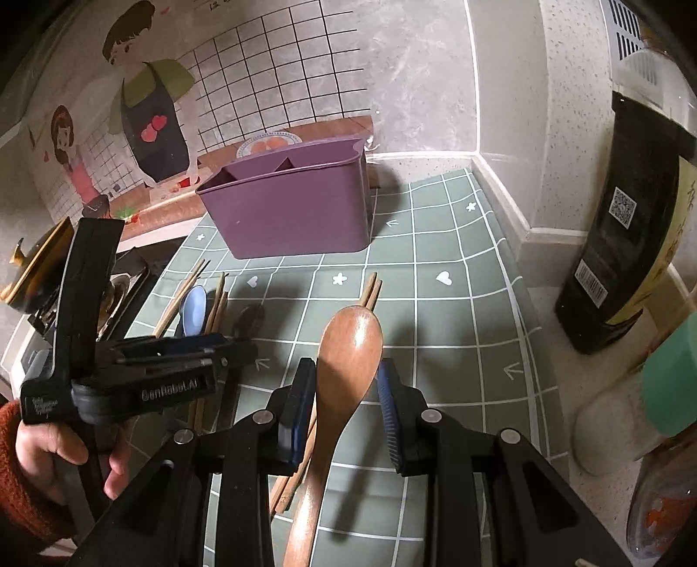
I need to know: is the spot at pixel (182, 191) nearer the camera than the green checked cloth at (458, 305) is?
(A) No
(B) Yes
(A)
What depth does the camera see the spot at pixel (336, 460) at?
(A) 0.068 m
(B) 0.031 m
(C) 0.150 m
(C)
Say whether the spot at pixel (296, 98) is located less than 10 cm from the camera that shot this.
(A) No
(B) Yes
(A)
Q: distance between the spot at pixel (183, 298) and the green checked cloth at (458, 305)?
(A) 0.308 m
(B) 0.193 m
(A)
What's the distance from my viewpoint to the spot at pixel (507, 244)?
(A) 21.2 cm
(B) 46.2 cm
(A)
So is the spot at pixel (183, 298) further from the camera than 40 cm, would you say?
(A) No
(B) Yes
(A)
